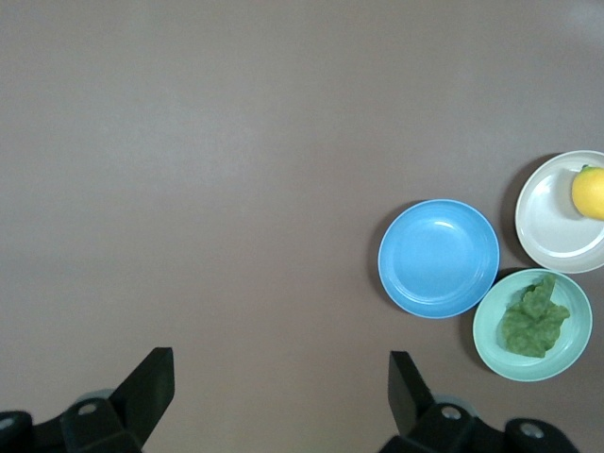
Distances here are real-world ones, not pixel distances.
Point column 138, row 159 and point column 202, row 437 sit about 51 cm from each other.
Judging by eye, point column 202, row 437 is 67 cm from the camera.
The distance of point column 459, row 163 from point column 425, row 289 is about 22 cm.
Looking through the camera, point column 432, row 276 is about 61 cm away.
